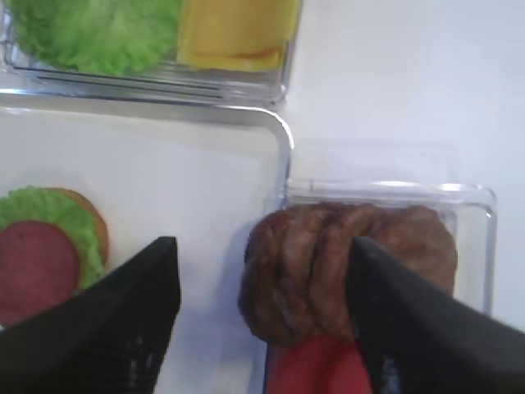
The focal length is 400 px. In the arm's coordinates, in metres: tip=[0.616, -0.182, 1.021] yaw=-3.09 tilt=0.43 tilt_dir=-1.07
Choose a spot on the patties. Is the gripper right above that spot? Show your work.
Patties: at (328, 263)
Spot straight below the gripper: (300, 228)
Gap right in the picture: about 0.016 m
Gap up in the picture: about -0.019 m
Picture right, in the arm's axes = (cos(yaw), sin(yaw)) = (cos(-3.09), sin(-3.09)) = (-0.999, -0.052)
Picture up, in the arm's axes = (-sin(yaw), cos(yaw)) = (0.052, -0.999)
Move = gap right * picture right + gap up * picture up = 0.016 * (-0.999, -0.052) + (-0.019) * (0.052, -0.999) = (-0.017, 0.018) m
Target = tip + move = (0.616, -0.182) + (-0.017, 0.018) = (0.599, -0.164) m
Length of the move = sqrt((-0.017)^2 + 0.018^2) = 0.025 m
Lined up (within 0.02 m)? 0.025 >= 0.02, so no
